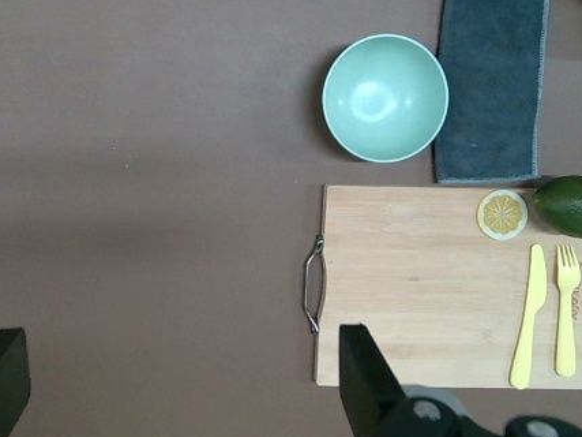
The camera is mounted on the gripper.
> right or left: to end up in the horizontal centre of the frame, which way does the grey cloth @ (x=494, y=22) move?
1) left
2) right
1)
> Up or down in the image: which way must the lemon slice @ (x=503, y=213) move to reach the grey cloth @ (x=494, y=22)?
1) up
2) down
1)
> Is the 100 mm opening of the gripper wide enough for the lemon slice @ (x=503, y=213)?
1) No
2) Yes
2)
